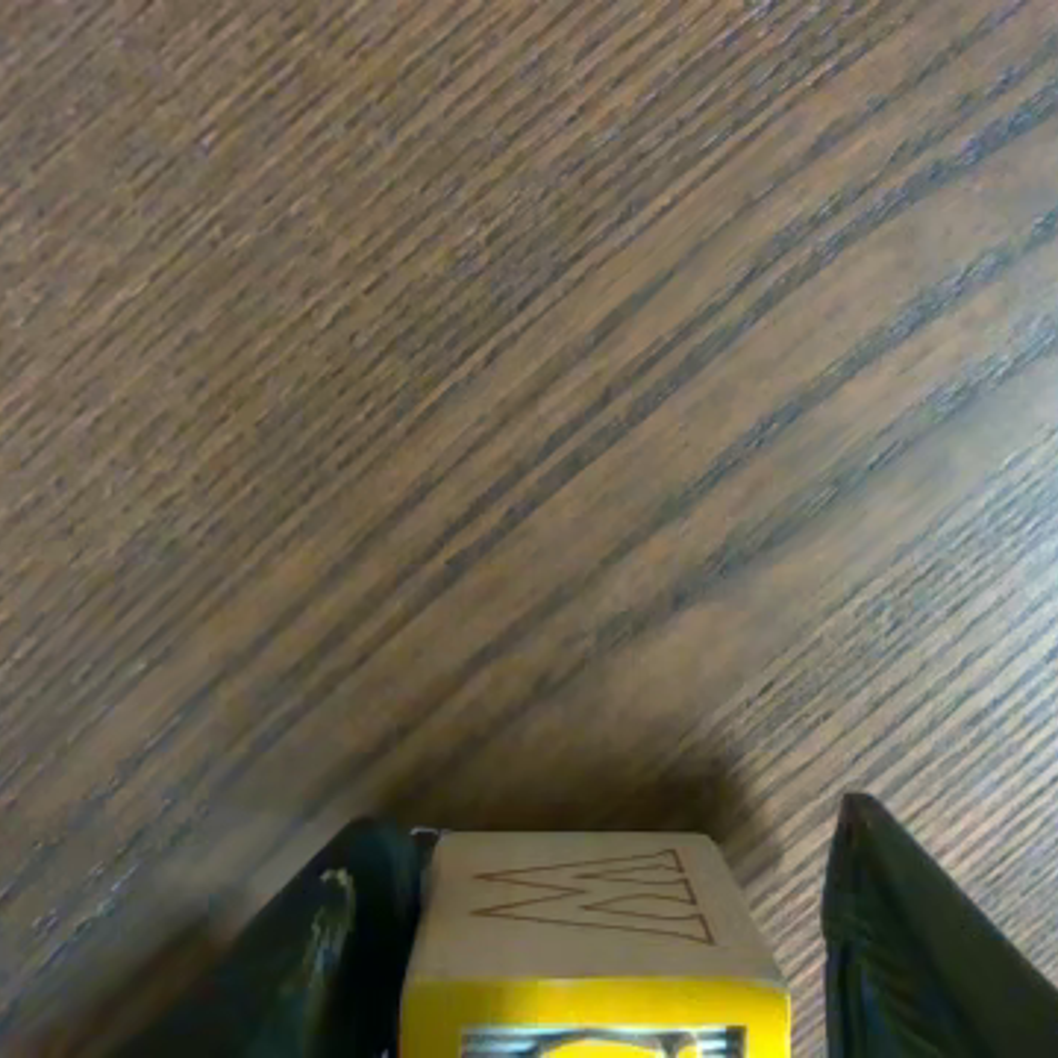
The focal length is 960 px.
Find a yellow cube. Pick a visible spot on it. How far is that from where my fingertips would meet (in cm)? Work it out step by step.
Where the fingertips would meet: pixel (576, 868), depth ≈ 9.5 cm
Yellow cube: pixel (589, 956), depth ≈ 7.7 cm
Forward = object depth - fingertip depth = 7.7 - 9.5 = -1.8 cm
Right of the fingertips ≈ 0.1 cm
Down from the fingertips ≈ 0.1 cm
Total distance = sqrt(forward^2 + right^2 + down^2) = sqrt((-1.8)^2 + 0.1^2 + 0.1^2) = 1.8 cm
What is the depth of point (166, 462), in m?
0.100
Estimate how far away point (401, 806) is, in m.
0.103
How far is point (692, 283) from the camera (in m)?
0.102
